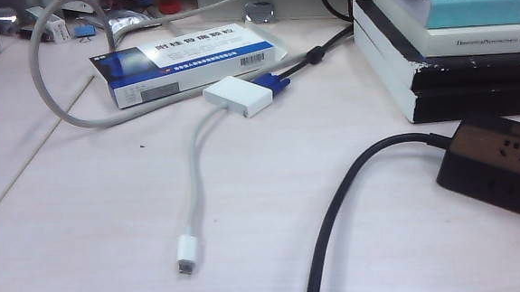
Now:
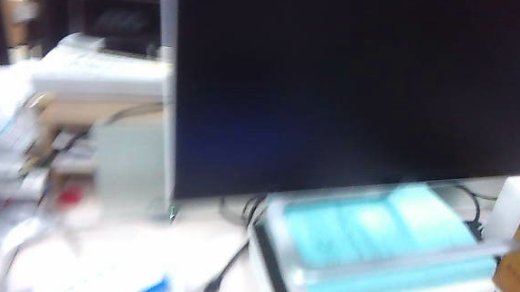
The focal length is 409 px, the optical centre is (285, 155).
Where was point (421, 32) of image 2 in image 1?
out of view
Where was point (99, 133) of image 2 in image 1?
out of view
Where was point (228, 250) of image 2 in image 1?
[330, 36]
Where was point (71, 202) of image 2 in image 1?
[172, 13]
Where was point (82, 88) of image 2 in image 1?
out of view
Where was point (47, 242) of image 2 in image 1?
[152, 30]
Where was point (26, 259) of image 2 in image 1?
[134, 39]
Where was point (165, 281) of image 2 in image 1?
[266, 42]
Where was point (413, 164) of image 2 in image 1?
out of view
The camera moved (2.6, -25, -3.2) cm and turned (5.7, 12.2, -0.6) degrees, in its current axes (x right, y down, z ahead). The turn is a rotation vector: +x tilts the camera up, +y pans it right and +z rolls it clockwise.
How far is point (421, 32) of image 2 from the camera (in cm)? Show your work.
Same point in image 1: out of view, so can't triangulate
Estimated depth: about 38.1 cm
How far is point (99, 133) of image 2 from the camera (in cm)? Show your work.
Same point in image 1: out of view, so can't triangulate
Estimated depth: about 56.6 cm
